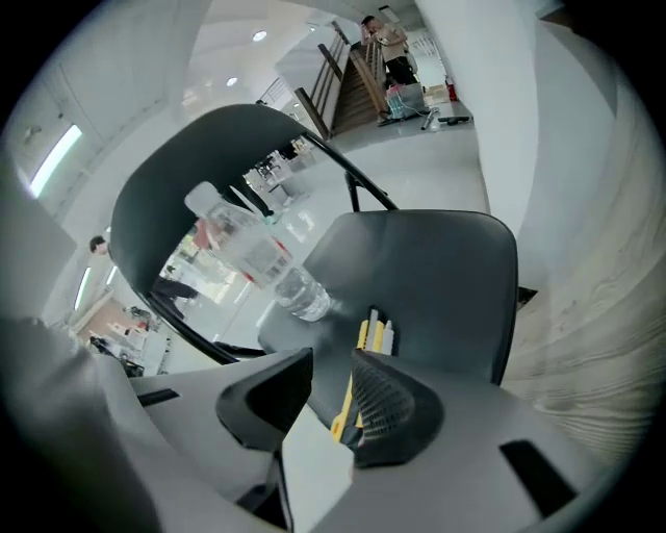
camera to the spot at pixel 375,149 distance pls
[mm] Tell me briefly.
Roughly 1190 mm from the viewpoint.
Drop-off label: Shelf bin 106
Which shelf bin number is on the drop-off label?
106
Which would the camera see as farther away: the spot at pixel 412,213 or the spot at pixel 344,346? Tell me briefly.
The spot at pixel 412,213, it's more distant.
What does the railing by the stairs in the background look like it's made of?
Wood
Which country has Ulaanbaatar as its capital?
Mongolia
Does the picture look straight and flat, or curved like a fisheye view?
Curved, like a fisheye view
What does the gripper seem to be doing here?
Picking up items from a chair
